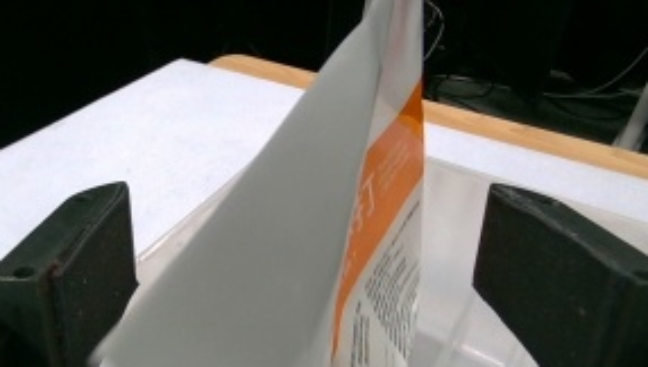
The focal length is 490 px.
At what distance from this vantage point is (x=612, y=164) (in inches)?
15.81

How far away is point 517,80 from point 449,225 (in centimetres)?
154.2

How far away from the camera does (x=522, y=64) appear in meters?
1.591

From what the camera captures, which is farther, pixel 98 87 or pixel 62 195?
pixel 98 87

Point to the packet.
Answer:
[372,263]

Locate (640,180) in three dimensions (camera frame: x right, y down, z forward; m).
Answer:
(0.211, -0.002, 0.360)

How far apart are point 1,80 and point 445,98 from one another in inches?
56.50

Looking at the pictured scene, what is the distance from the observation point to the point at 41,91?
3.438 ft

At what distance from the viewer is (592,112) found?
1786 mm

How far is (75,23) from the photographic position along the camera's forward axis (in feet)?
3.531

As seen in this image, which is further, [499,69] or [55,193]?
[499,69]

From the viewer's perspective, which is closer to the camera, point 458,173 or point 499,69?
point 458,173

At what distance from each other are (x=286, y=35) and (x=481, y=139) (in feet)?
3.756

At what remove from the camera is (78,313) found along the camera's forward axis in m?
0.070

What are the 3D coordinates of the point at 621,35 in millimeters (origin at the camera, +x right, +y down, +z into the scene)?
(953, -479, 1728)

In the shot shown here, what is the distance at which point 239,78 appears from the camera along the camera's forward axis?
18.80 inches

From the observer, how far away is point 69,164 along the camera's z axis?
363mm

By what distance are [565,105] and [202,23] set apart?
126.1 centimetres
